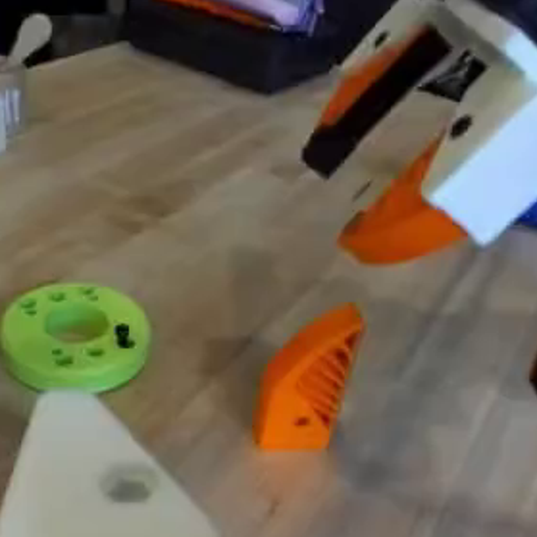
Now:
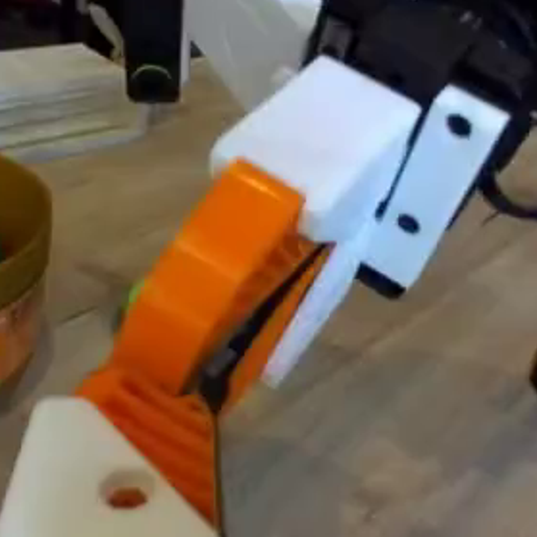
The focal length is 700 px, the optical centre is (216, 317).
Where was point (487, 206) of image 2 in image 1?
[364, 176]
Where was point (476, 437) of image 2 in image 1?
[369, 411]
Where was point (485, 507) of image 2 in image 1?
[384, 479]
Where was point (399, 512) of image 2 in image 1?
[302, 500]
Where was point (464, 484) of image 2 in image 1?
[362, 459]
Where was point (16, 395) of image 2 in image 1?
out of view
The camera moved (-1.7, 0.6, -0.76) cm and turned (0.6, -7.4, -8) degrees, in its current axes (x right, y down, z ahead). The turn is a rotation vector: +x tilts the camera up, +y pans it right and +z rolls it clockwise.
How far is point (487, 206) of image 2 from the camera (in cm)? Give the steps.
Match in image 1: (364, 176)
Lens distortion: small
Without the rotation = (364, 176) rotated by (-0.6, 7.4, 8) degrees = (480, 208)
Shift in x = 480 − 487 = -7 px, too small to triangulate
Depth by eye ≈ 66.2 cm
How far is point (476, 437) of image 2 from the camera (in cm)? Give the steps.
Match in image 1: (369, 411)
Lens distortion: small
Without the rotation = (369, 411) rotated by (-0.6, 7.4, 8) degrees = (451, 450)
Shift in x = 451 − 476 = -25 px
Pixels from centre = 451 − 216 = 235 px
Depth = (focal length × move right − pixels from centre × move ahead) / shift = (700 × (-1.7) − 235 × (-0.76)) / (-25) = (-1190 − (-178.6)) / (-25) = -1011.4 / (-25) = 40.5 cm
